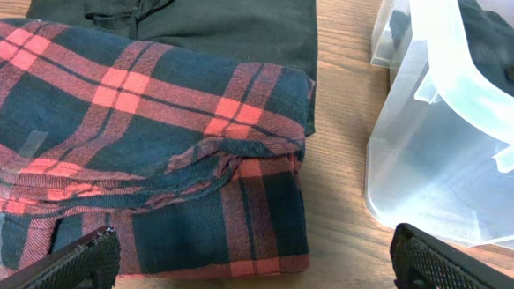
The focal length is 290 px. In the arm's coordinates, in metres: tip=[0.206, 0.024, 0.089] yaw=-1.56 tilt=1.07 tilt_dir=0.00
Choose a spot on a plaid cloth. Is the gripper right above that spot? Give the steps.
Plaid cloth: pixel (122, 128)
Where the gripper would land: (242, 283)
Offset right in the image ≈ -0.081 m
Offset up in the image ≈ 0.086 m
Image right, in the arm's axes = (cos(yaw), sin(yaw)) = (cos(-1.56), sin(-1.56)) = (0.011, -1.000)
Image up, in the arm's axes = (-sin(yaw), cos(yaw)) = (1.000, 0.011)
Move = offset right × image right + offset up × image up = -0.081 × (0.011, -1.000) + 0.086 × (1.000, 0.011) = (0.085, 0.082) m
New position = tip + move = (0.206, 0.024) + (0.085, 0.082) = (0.291, 0.106) m
Length of the move = √(0.085² + 0.082²) = 0.118 m
Lined up (within 0.02 m)? 0.118 ≥ 0.02, so no
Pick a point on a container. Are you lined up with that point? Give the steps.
Container: pixel (448, 179)
Where the gripper would land: (242, 283)
Offset right in the image ≈ 0.089 m
Offset up in the image ≈ 0.032 m
Image right, in the arm's axes = (cos(yaw), sin(yaw)) = (cos(-1.56), sin(-1.56)) = (0.011, -1.000)
Image up, in the arm's axes = (-sin(yaw), cos(yaw)) = (1.000, 0.011)
Move = offset right × image right + offset up × image up = 0.089 × (0.011, -1.000) + 0.032 × (1.000, 0.011) = (0.033, -0.089) m
New position = tip + move = (0.206, 0.024) + (0.033, -0.089) = (0.239, -0.065) m
Length of the move = √(0.033² + (-0.089)²) = 0.095 m
Lined up (within 0.02 m)? 0.095 ≥ 0.02, so no
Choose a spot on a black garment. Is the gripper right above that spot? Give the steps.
Black garment: pixel (244, 19)
Where the gripper would land: (242, 283)
Offset right in the image ≈ -0.004 m
Offset up in the image ≈ 0.198 m
Image right, in the arm's axes = (cos(yaw), sin(yaw)) = (cos(-1.56), sin(-1.56)) = (0.011, -1.000)
Image up, in the arm's axes = (-sin(yaw), cos(yaw)) = (1.000, 0.011)
Move = offset right × image right + offset up × image up = -0.004 × (0.011, -1.000) + 0.198 × (1.000, 0.011) = (0.198, 0.006) m
New position = tip + move = (0.206, 0.024) + (0.198, 0.006) = (0.404, 0.030) m
Length of the move = √(0.198² + 0.006²) = 0.198 m
Lined up (within 0.02 m)? 0.198 ≥ 0.02, so no
